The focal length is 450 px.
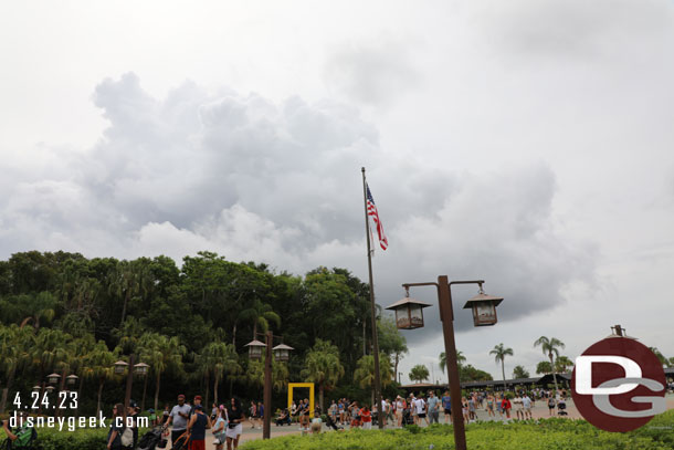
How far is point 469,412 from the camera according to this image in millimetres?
26875

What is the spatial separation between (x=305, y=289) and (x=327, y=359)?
12844mm

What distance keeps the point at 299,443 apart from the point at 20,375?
39.6m

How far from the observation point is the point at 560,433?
10070 mm

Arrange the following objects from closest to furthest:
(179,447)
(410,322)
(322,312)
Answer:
(410,322) → (179,447) → (322,312)

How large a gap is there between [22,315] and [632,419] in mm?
46522

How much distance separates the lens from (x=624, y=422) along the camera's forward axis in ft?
36.6

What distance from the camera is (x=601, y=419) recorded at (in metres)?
11.7

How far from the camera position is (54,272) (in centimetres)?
4678

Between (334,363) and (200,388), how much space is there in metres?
13.3

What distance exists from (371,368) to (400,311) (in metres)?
39.5

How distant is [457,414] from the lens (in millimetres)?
7641

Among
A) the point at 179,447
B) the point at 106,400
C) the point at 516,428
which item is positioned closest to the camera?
the point at 179,447

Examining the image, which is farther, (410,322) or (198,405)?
(198,405)

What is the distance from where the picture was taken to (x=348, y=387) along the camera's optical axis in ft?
156

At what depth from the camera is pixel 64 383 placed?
36.2 meters

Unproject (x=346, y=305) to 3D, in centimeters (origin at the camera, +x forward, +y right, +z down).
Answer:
(5103, 106, 915)

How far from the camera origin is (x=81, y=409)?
126ft

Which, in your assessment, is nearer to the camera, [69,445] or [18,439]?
[18,439]

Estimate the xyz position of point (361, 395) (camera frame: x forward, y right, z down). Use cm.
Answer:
(4716, 260, 1783)

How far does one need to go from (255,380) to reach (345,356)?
45.7 feet

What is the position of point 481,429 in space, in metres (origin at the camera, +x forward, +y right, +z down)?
(12.32, 3.95, 5.60)

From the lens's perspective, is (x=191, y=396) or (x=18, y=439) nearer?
(x=18, y=439)
